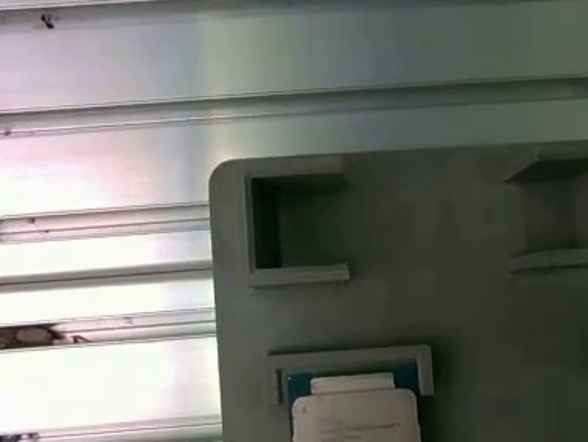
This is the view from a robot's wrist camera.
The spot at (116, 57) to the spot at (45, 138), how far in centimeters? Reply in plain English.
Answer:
They're about 4.0 cm apart.
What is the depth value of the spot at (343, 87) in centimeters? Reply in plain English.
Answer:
Somewhere near 23.6 cm.
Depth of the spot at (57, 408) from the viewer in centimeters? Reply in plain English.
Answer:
Around 22.9 cm.
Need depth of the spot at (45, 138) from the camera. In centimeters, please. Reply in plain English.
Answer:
I'd say 23.9 cm.
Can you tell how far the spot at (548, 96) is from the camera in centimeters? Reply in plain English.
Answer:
Roughly 23.3 cm from the viewpoint.
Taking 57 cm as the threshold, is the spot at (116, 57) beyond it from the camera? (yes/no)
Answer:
no
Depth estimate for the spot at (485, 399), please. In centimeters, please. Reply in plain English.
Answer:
Estimated at 21.5 cm.
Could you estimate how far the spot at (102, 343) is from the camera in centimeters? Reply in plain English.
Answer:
Around 23.0 cm.
